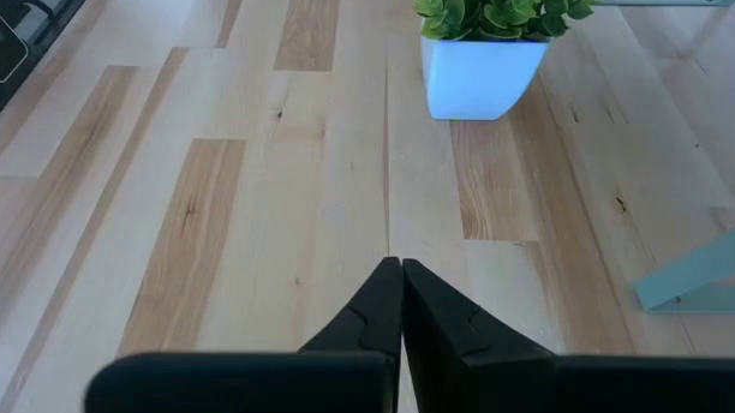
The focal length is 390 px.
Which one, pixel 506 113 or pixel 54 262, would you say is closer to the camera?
pixel 54 262

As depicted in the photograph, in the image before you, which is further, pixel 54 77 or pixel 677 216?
pixel 54 77

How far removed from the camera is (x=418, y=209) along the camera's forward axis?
0.758ft

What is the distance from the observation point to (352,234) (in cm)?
22.1

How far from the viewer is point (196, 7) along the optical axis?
34.0cm

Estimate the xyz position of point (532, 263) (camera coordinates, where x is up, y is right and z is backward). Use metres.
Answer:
(-0.031, 0.091, -0.214)

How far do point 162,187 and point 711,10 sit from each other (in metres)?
0.481

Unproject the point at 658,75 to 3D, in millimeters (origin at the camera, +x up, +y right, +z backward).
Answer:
(102, 227, -303)

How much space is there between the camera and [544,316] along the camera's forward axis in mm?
198

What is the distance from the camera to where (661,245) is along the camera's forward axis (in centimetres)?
22.2

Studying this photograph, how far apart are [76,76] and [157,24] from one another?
0.079 m

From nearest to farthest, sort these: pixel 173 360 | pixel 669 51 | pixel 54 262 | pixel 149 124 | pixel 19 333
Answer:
1. pixel 173 360
2. pixel 19 333
3. pixel 54 262
4. pixel 149 124
5. pixel 669 51

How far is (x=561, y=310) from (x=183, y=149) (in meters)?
0.244

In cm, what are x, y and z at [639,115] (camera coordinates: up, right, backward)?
(6.5, 19.4, -27.8)

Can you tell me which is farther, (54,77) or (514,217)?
(54,77)

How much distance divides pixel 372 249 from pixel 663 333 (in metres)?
0.153

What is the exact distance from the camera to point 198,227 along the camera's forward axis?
221mm

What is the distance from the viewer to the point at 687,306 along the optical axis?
0.201 m

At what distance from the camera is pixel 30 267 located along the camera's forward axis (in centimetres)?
20.5

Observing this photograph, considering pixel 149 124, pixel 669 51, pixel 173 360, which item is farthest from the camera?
pixel 669 51

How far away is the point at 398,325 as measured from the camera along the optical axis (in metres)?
0.067

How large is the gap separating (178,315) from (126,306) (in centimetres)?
2.8

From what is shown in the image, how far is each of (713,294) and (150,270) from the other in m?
0.300
